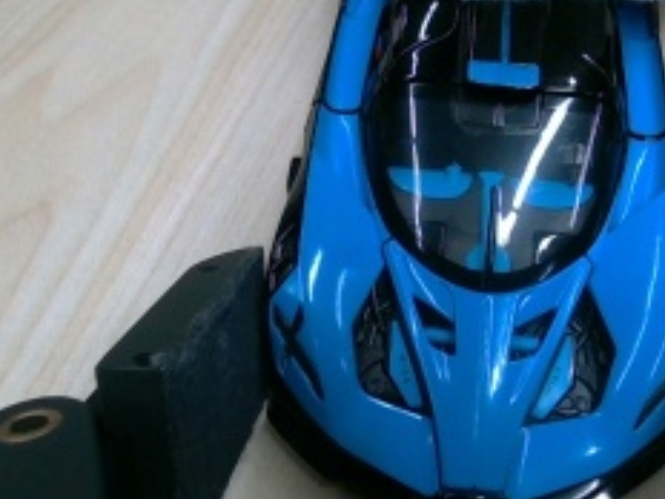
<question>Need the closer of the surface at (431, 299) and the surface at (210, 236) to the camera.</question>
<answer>the surface at (431, 299)</answer>
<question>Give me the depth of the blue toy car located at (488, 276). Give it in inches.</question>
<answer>~3.3 inches</answer>
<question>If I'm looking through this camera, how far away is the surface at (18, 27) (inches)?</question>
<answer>~6.4 inches</answer>
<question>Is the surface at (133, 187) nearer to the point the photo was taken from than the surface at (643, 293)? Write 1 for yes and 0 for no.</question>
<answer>0</answer>
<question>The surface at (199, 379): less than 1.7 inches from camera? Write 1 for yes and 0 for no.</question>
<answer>0</answer>
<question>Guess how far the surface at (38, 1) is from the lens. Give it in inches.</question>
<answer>~6.5 inches</answer>
